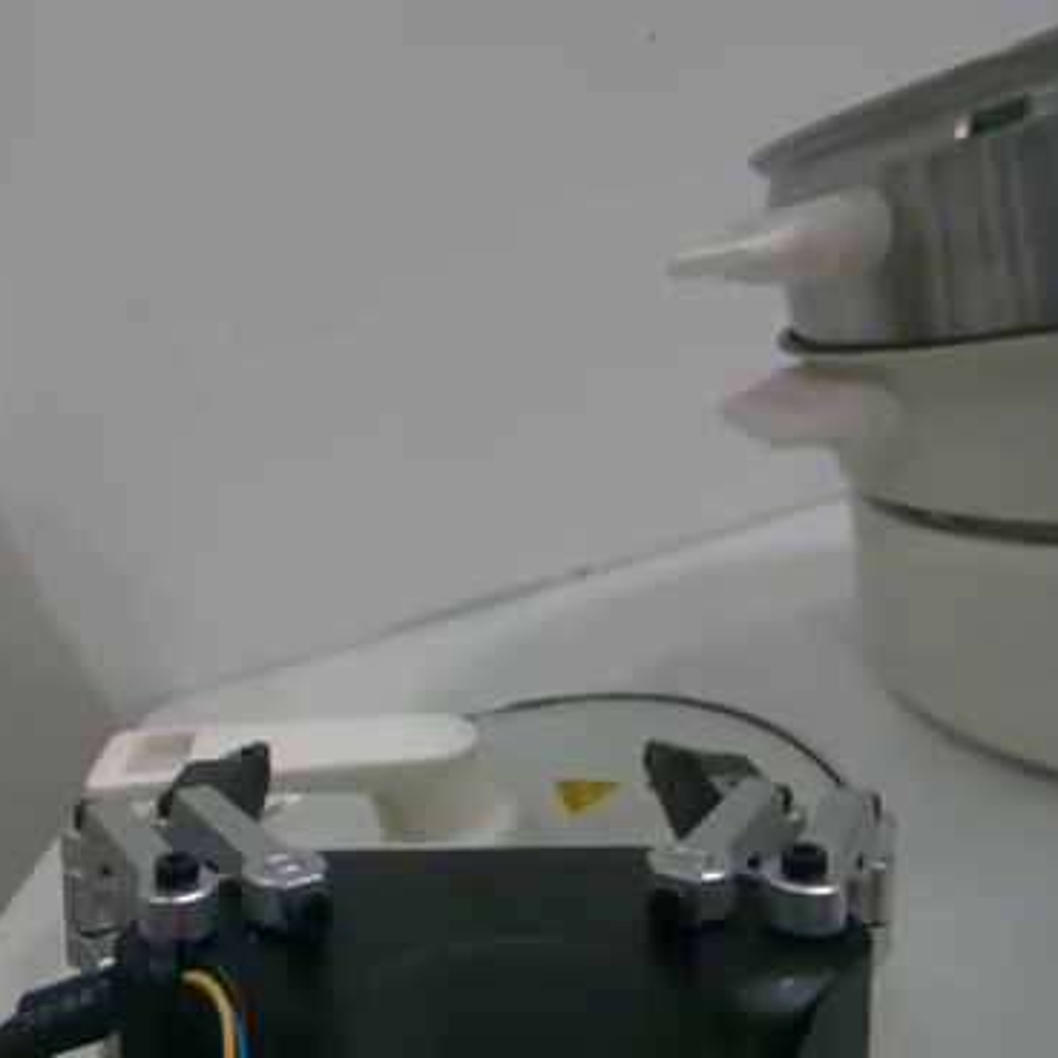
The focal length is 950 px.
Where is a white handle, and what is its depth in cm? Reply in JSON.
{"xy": [820, 240], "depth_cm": 28.4}
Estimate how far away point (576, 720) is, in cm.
46.0
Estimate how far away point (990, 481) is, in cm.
27.7
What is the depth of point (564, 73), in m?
0.592
